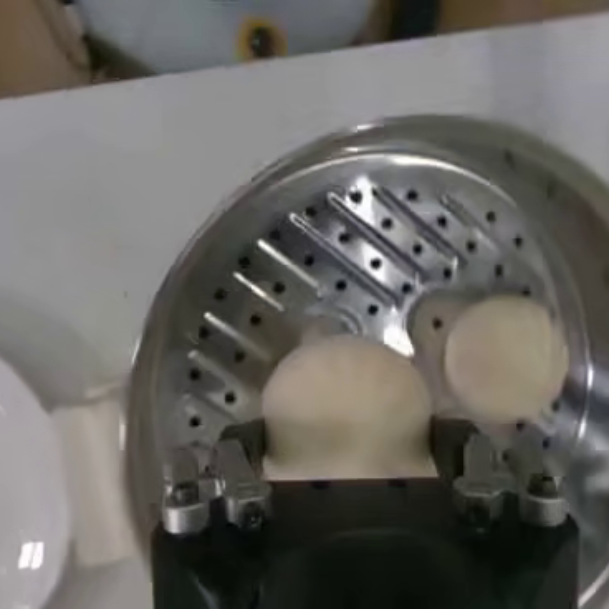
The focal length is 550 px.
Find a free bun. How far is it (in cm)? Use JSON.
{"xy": [505, 358], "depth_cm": 30.9}
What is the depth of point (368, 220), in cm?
32.5
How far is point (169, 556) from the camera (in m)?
0.137
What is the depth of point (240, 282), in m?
0.313
